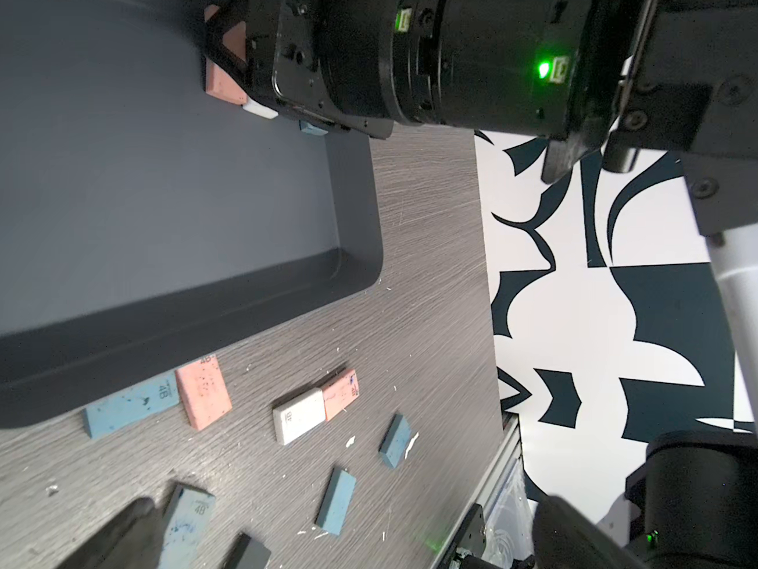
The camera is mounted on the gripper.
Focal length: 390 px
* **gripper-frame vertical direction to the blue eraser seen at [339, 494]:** Down.
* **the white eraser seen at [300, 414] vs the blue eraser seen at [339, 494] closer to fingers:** The white eraser.
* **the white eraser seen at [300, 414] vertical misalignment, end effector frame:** Down by 11.7 cm.
